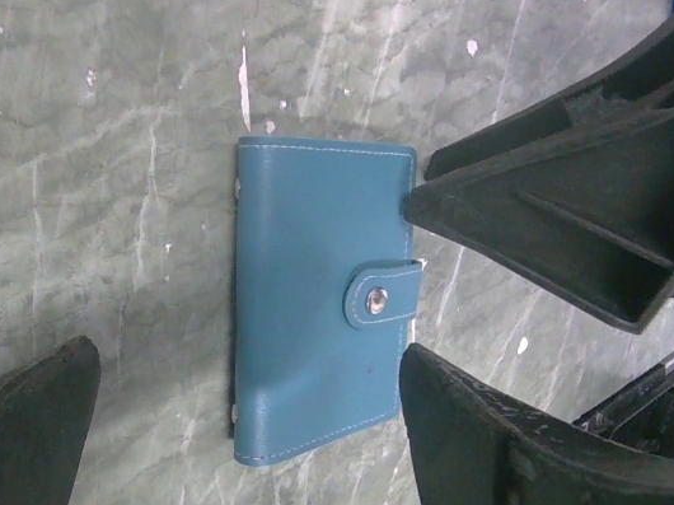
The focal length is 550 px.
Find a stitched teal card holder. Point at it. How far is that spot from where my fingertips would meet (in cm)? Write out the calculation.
Where the fingertips would meet: at (246, 350), depth ≈ 14.9 cm
Stitched teal card holder: at (328, 270), depth ≈ 18.2 cm
Ahead = object depth - fingertip depth = 18.2 - 14.9 = 3.3 cm
Right of the fingertips ≈ 2.6 cm
Down from the fingertips ≈ -2.3 cm
Straight-line distance = √(ahead² + right² + down²) = √(3.3² + 2.6² + (-2.3)²) = 4.8 cm
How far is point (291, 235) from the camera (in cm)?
17.1
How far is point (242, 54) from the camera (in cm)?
16.8
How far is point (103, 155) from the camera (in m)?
0.149
